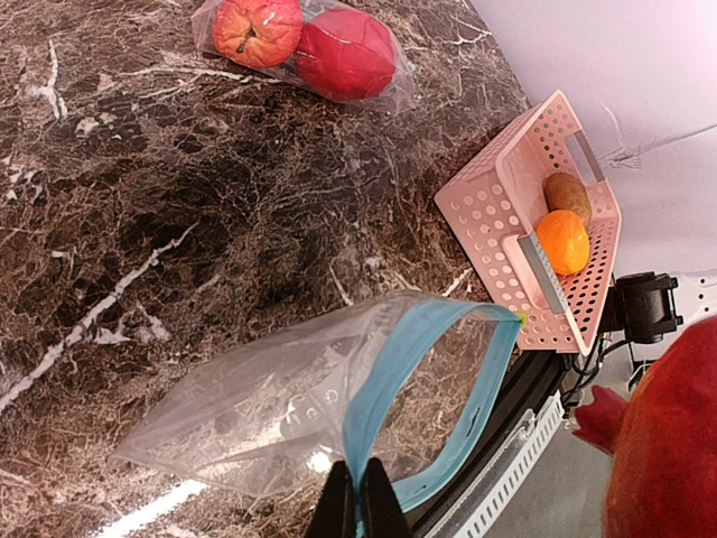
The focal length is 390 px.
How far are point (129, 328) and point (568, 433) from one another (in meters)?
0.508

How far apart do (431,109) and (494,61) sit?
24.1 cm

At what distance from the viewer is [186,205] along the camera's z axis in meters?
0.221

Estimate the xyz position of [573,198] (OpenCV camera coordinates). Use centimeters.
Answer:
(29.8, -9.5, 44.7)

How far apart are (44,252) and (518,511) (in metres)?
0.484

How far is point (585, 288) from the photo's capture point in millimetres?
396

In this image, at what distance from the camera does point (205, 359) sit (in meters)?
0.211

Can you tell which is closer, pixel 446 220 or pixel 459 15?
pixel 446 220

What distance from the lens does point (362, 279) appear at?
28.5 cm

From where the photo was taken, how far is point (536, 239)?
11.26 inches

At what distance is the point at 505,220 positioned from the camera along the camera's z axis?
30.0cm

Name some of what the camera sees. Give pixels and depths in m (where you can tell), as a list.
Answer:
- pink basket (493,224): 0.312 m
- clear zip-top bag (280,404)

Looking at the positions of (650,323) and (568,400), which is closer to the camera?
(650,323)

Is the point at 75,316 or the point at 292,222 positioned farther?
the point at 292,222

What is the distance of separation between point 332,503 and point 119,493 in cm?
17.5

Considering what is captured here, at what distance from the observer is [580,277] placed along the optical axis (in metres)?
0.416

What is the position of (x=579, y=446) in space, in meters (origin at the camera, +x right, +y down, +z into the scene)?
(0.327, 0.249, 0.437)

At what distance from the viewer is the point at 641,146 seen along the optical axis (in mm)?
493
